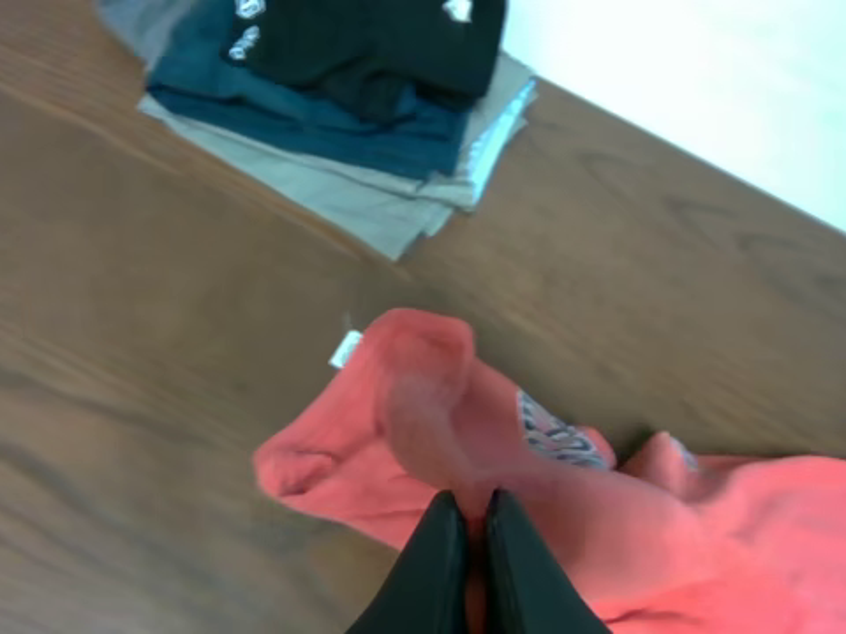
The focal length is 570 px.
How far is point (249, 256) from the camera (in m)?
0.448
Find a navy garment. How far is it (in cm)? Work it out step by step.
Position in the image: (203, 88)
Endpoints: (169, 41), (449, 173)
Size in pixels = √((449 - 169)² + (173 - 41)²) = 310 px
True size ≈ 24.6 cm
Depth = focal length × true size / size in pixels = 570 × 24.6 / 310 = 45.2 cm
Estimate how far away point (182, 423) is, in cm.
37.3
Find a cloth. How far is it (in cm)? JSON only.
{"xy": [808, 545], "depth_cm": 46.5}
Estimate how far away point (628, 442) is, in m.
0.466
